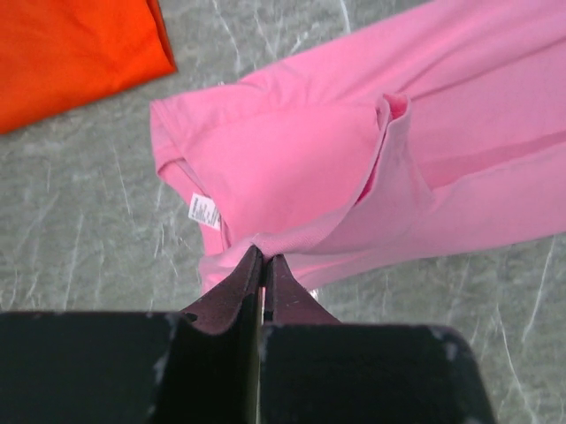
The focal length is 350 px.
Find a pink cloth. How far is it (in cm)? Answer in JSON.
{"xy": [313, 139], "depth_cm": 37.4}
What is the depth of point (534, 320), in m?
0.360
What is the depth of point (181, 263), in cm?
39.8
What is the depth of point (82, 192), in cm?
40.6
